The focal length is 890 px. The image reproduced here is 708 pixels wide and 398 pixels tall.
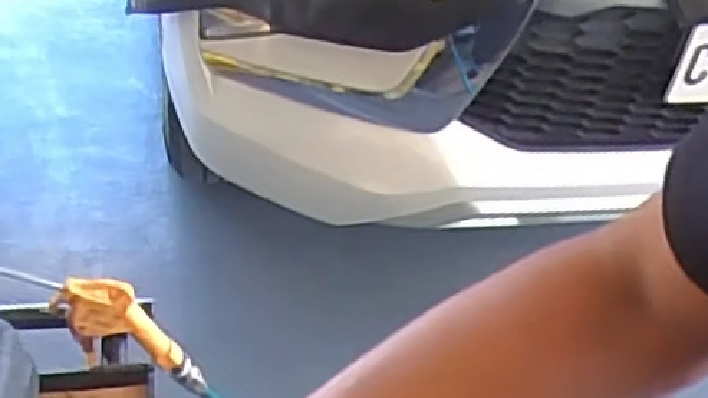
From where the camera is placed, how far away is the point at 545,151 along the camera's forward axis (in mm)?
1368

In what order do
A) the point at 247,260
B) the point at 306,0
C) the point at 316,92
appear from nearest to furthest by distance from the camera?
the point at 306,0
the point at 316,92
the point at 247,260

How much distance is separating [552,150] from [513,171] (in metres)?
0.067

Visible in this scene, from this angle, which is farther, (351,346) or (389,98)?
(351,346)

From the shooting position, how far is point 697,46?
127.4cm

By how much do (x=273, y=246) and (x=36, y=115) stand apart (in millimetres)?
840

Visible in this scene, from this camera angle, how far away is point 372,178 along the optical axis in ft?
4.859

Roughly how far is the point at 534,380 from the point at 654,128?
3.423 ft

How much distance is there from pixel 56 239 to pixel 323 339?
2.093ft

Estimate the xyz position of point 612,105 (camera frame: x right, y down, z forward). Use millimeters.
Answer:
(382, -138, 1327)

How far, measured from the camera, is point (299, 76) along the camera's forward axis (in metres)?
1.349

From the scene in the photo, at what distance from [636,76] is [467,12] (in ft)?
0.944

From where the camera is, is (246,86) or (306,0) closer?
(306,0)

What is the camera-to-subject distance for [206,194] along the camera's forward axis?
1.935 metres

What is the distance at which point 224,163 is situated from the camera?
1440 millimetres

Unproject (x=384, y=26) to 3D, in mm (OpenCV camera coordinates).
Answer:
(40, -232, 1197)

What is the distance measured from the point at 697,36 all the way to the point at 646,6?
9.4cm

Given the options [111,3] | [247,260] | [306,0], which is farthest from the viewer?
[111,3]

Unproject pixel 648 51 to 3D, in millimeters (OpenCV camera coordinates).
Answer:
(415, -209, 1266)

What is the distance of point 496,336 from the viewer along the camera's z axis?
0.408 meters

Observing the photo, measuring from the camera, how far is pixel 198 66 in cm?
142.9

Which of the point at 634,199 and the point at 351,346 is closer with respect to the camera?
the point at 634,199

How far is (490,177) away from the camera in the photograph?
1401mm
